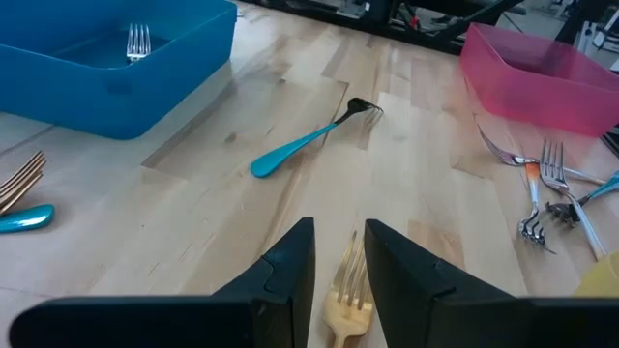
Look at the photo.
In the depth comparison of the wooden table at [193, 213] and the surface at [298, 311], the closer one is the surface at [298, 311].
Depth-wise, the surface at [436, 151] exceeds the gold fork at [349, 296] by 6.0 in.
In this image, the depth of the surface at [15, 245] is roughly 7.2 in.
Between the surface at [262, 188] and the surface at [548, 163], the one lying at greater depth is the surface at [548, 163].
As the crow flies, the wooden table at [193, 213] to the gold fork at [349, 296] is 4.8 in.
